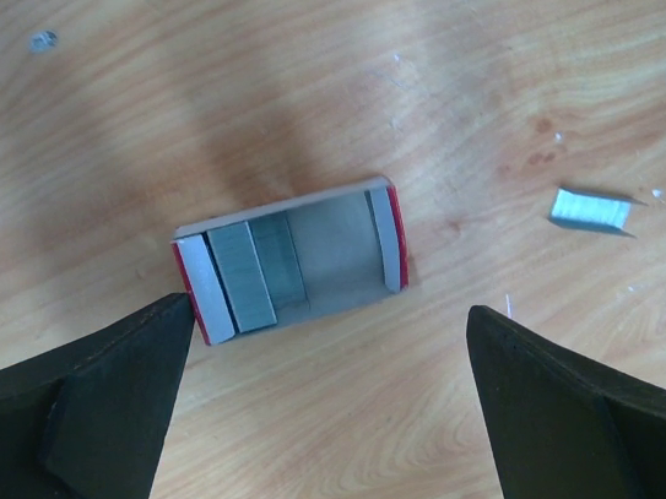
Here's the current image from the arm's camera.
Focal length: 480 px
From where the picture was taken, pixel (461, 189) is about 161 millimeters away.
From where the picture was taken, pixel (654, 440) is about 62 millimeters away.
From where the picture was taken, pixel (594, 369) is about 92 millimeters away.
From where the picture was taken, pixel (185, 337) is about 145 millimeters away.
From where the picture was taken, pixel (561, 380) is about 87 millimeters away.
